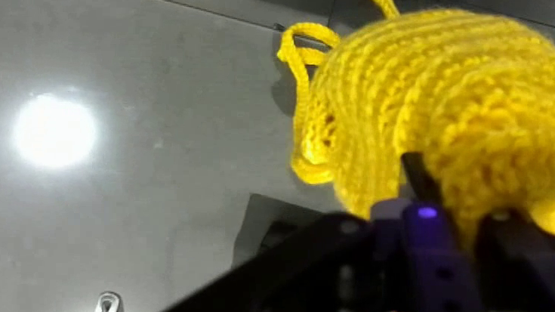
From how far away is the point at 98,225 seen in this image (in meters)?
0.55

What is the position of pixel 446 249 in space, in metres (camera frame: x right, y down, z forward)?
(0.033, 0.018, 0.107)

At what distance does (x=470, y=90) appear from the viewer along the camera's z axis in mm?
145

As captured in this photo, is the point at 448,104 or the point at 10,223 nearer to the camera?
the point at 448,104

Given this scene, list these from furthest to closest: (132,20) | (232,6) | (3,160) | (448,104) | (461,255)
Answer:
(232,6) > (3,160) > (132,20) > (448,104) > (461,255)

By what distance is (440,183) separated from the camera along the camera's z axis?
0.463 feet

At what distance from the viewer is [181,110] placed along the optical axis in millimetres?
517

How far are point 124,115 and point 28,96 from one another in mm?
92

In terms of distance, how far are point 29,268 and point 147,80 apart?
0.22 metres

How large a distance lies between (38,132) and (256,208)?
0.21m

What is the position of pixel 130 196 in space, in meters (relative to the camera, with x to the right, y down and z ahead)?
(-0.136, 0.037, 0.536)

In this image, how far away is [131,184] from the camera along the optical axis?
1.753 ft

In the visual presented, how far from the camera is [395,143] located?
6.48 inches

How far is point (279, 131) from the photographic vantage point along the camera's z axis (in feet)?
1.66

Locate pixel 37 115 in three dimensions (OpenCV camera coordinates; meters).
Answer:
(-0.220, -0.038, 0.538)

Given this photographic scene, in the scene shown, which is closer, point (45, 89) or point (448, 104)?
point (448, 104)

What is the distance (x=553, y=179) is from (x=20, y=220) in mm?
528

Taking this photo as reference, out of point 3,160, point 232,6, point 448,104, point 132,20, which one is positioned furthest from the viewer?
point 232,6

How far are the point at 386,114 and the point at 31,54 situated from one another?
44.9 centimetres

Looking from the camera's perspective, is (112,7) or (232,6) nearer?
(112,7)

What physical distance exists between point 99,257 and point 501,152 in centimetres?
48.2

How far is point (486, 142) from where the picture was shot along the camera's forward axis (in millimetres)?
136

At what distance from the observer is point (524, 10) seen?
4.302ft
